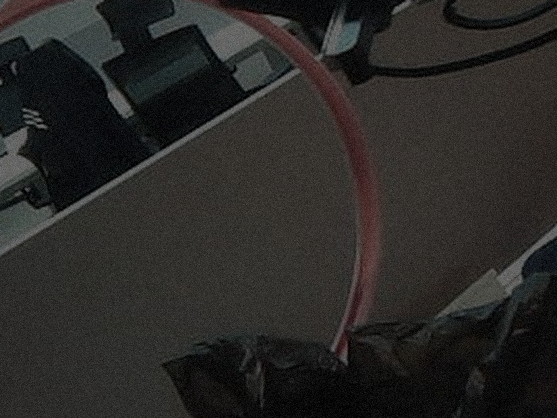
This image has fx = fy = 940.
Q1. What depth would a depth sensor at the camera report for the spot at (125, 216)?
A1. 84.6 cm.

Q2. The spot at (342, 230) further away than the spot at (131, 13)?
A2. No.

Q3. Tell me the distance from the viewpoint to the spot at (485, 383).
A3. 29.8 cm.

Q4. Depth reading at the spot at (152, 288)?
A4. 86.3 cm.

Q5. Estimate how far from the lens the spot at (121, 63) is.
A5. 365.3 cm.

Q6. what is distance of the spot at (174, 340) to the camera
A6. 87.6 cm.

